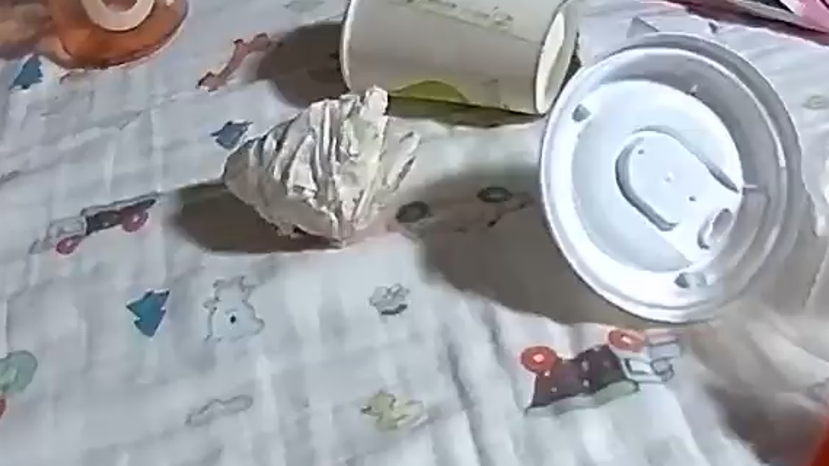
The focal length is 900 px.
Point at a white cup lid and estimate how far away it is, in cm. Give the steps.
Pixel: (672, 172)
Endpoints: (603, 58), (740, 297)
Size in the image = √((740 − 603)² + (297 − 58)²) = 275 px
Physical size ≈ 9.3 cm
Depth = focal length × physical size ÷ size in the image = 900 × 9.3 ÷ 275 = 30.4 cm
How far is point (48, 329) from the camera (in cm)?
30.5
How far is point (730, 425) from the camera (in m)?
0.261
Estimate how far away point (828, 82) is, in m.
0.388
